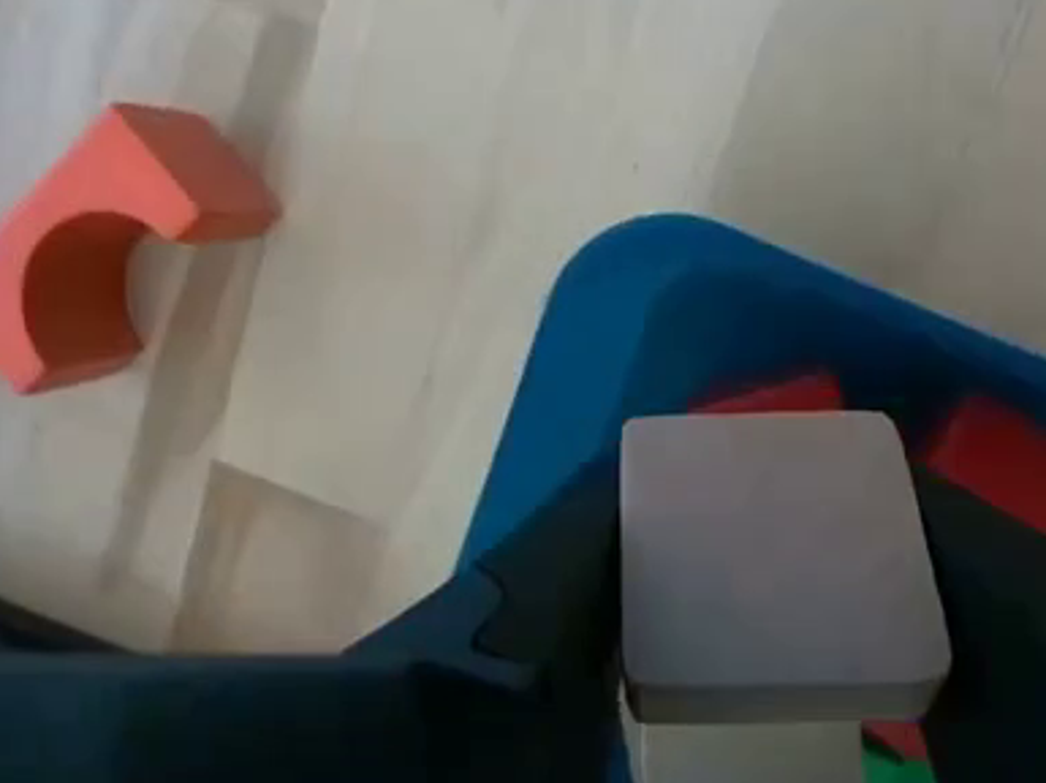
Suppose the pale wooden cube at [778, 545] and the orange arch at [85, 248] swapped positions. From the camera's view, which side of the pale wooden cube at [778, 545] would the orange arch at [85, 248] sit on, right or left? right
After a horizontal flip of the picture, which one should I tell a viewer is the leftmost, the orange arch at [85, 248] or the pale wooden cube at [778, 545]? the pale wooden cube
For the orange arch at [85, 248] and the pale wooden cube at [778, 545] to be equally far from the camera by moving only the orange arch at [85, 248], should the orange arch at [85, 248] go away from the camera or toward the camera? toward the camera
